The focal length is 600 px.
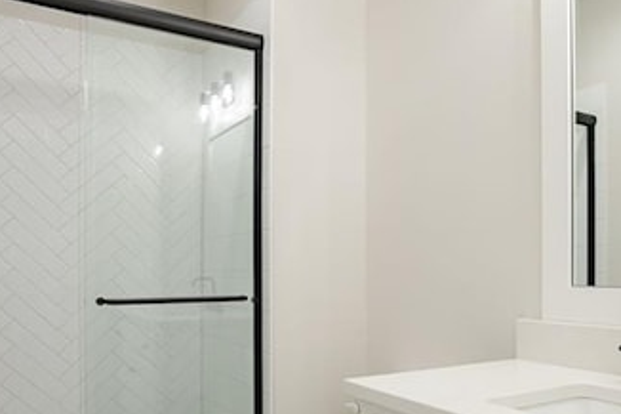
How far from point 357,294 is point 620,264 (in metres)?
1.15

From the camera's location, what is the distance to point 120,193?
250 cm

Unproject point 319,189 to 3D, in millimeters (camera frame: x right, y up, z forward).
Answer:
(41, 59, 2310)

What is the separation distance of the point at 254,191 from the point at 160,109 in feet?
1.70

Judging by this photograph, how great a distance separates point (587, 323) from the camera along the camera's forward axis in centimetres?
135

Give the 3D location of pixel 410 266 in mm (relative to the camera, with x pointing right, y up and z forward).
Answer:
(353, -208, 2072)

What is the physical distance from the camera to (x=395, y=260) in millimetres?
2161

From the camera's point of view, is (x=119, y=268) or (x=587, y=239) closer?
(x=587, y=239)

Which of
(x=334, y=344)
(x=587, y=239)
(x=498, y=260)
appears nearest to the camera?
(x=587, y=239)

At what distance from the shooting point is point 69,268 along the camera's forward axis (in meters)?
2.66

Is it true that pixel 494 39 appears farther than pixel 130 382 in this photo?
No

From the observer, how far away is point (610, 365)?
125 cm

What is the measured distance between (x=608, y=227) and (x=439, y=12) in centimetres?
97

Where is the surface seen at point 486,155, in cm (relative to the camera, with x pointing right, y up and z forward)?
(52, 15, 175)

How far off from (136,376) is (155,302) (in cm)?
31

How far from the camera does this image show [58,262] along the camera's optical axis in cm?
270

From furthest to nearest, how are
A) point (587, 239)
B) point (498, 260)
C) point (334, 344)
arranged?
point (334, 344), point (498, 260), point (587, 239)

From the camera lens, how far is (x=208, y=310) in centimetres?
245

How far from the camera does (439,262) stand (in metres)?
1.93

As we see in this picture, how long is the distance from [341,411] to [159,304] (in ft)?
2.71

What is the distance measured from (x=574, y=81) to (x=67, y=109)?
2065 millimetres

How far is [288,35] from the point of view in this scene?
7.59ft

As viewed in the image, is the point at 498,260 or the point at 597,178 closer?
the point at 597,178
